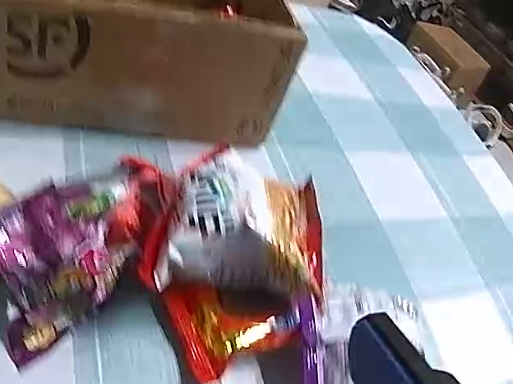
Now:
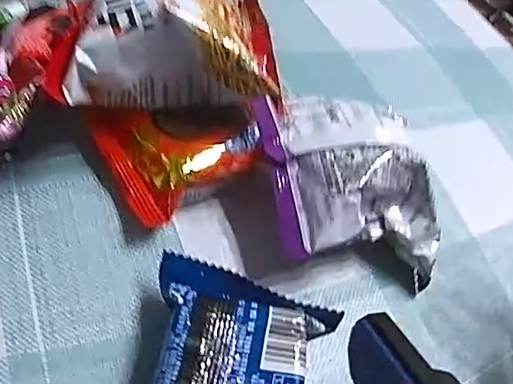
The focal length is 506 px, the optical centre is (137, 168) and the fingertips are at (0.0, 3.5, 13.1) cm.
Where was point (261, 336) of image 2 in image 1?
out of view
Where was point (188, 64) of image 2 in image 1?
[255, 264]
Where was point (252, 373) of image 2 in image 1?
out of view
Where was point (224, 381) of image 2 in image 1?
out of view
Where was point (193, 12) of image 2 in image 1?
[266, 223]
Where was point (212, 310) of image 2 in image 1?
out of view
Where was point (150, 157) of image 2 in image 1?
[210, 326]
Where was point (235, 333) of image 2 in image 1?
out of view
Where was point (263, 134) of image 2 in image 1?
[302, 319]
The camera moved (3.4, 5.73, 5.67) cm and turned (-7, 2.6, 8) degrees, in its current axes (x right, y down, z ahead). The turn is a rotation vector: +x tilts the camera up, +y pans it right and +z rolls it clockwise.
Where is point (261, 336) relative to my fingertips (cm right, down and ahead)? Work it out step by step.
Match in image 1: out of view, so can't triangulate
Depth ≈ 17.3 cm
Right of the camera ≈ 4.5 cm
Down from the camera ≈ 6.1 cm
Offset = (right, down, depth) - fingertips = (4.5, 6.1, 17.3) - (0.0, 3.5, 13.1) = (4.5, 2.6, 4.2) cm
Between the fingers? no
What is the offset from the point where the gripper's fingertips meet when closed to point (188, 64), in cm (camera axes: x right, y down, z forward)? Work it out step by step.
Match in image 1: (255, 264)
Lens distortion: small
With the camera's turn undone = (255, 264) rotated by (7, -2.6, -8) degrees = (237, 185)
Parallax in y = 185 - 64 = 121 px
Pixels from centre = 185 - 168 = 17 px
Depth = (focal length * move down - pixels from centre * move ahead) / parallax = (506 * 5.73 - 17 * 5.67) / 121 = (2899.38 - 96.39) / 121 = 2802.99 / 121 = 23.2 cm
Right of the camera ≈ 2.4 cm
Down from the camera ≈ -4.9 cm
Offset = (right, down, depth) - fingertips = (2.4, -4.9, 23.2) - (0.0, 3.5, 13.1) = (2.4, -8.4, 10.1) cm
Between the fingers? no
